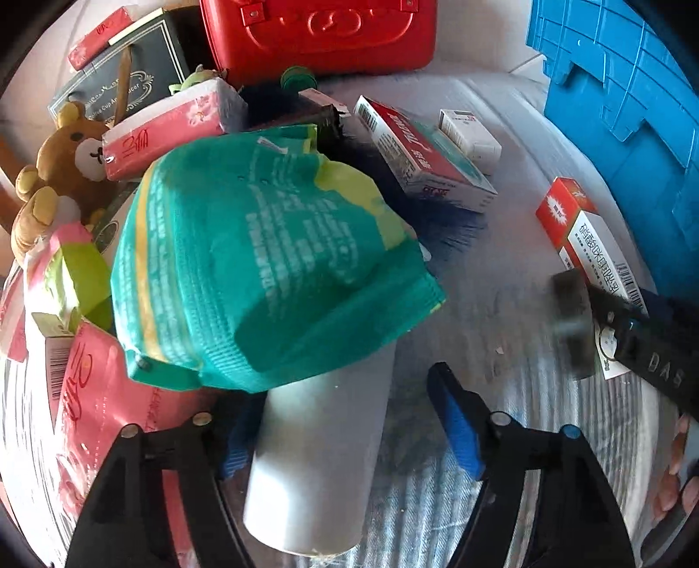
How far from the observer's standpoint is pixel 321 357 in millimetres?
69

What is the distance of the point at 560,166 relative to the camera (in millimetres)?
188

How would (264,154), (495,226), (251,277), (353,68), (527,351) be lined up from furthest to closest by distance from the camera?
(353,68) > (495,226) > (527,351) > (264,154) > (251,277)

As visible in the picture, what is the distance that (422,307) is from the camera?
0.073 meters

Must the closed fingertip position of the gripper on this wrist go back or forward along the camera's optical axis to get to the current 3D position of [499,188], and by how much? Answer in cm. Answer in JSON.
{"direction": "forward", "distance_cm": 3.9}

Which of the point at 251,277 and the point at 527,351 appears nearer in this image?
the point at 251,277

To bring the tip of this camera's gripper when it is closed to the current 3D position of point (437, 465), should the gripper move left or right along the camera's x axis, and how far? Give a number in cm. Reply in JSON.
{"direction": "right", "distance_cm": 4.0}

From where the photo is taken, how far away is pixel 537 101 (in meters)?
0.272

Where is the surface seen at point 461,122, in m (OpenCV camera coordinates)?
(0.090, -0.138, 0.169)

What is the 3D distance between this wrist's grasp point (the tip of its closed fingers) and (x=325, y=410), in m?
0.051

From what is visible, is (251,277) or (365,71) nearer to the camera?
(251,277)

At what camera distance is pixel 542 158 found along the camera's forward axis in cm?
19.1

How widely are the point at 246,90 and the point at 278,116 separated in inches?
4.50

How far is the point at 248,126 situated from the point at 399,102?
161 mm

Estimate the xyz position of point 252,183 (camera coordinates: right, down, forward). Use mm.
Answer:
(-29, -33, 71)

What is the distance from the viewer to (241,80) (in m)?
0.228

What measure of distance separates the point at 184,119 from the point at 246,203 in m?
0.151

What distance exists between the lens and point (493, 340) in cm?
12.2

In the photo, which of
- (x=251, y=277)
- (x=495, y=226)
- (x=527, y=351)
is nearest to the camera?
(x=251, y=277)

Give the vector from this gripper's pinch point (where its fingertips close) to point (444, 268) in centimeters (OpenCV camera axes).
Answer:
(5.3, -4.9, 1.0)

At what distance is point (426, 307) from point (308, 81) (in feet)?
0.940

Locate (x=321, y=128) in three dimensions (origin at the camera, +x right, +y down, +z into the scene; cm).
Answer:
(-1.7, -10.4, 14.4)

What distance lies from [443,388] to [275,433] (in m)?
0.064

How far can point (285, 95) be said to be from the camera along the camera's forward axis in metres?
0.214

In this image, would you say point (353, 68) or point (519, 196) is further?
point (353, 68)

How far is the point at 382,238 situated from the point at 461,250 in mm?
95

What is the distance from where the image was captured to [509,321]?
4.95 inches
